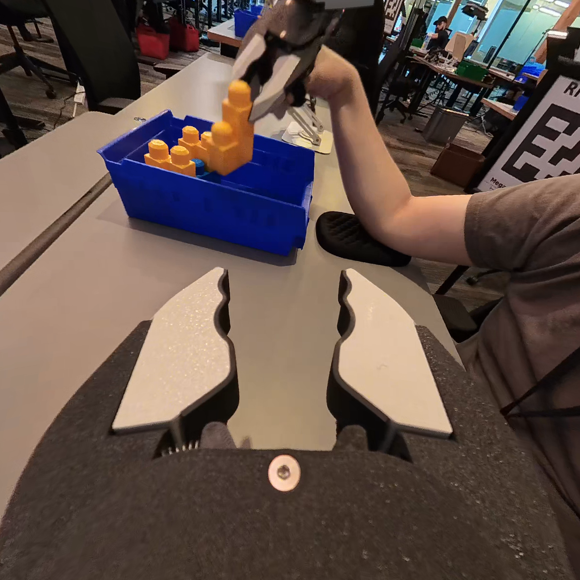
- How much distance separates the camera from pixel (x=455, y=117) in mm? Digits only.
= 3524
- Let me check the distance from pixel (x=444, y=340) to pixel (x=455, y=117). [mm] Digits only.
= 4389
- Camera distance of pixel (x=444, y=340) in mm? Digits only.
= 398
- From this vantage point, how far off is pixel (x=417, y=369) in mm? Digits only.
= 76
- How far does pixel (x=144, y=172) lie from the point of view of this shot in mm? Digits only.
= 347
